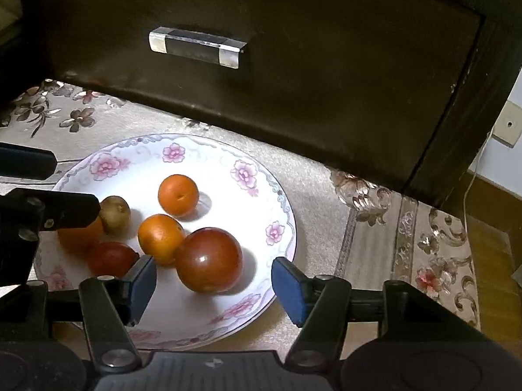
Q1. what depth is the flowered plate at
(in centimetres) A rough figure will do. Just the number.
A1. 25

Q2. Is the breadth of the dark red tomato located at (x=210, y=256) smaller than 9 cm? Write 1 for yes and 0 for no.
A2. 1

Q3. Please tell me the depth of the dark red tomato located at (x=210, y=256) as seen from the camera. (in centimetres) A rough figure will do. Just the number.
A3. 18

